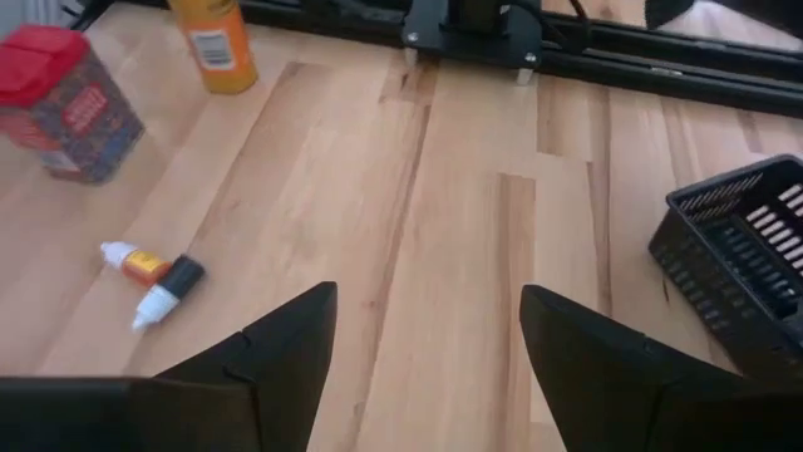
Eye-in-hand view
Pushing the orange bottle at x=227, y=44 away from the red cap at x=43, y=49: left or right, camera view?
right
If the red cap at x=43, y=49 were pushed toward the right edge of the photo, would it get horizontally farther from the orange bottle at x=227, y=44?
no
